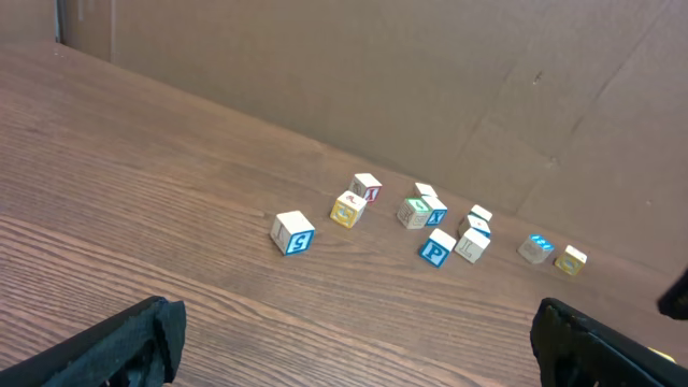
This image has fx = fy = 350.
Operator: If I want a cropped picture showing the whitish cube located at 535,248 without the pale wooden cube located at 292,232, should I cut from the right or left side?
Robot: Left.
Operator: If this image were mirrored top-to-bottom, would the pale wooden cube located at 292,232 then be to the right or left of the whitish cube located at 535,248?
Robot: Left.
